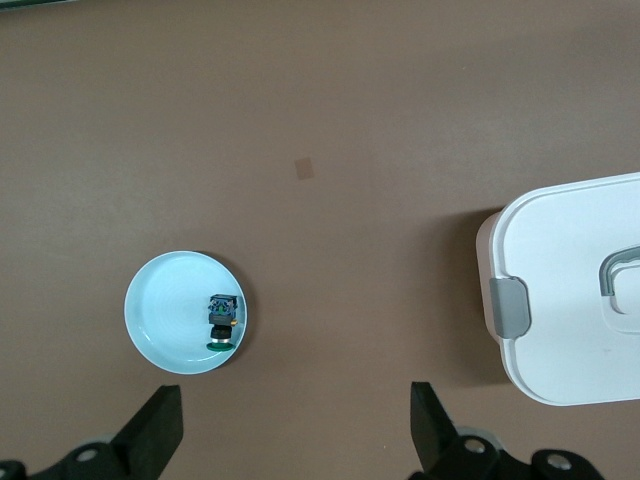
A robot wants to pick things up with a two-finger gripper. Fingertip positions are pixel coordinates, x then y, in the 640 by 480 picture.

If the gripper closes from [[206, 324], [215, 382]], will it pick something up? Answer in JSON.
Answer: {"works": true}

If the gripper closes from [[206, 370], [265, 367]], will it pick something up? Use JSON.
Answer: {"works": false, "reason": "finger_hits_object"}

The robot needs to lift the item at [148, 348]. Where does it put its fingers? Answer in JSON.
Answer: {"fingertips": [[199, 312], [258, 307]]}

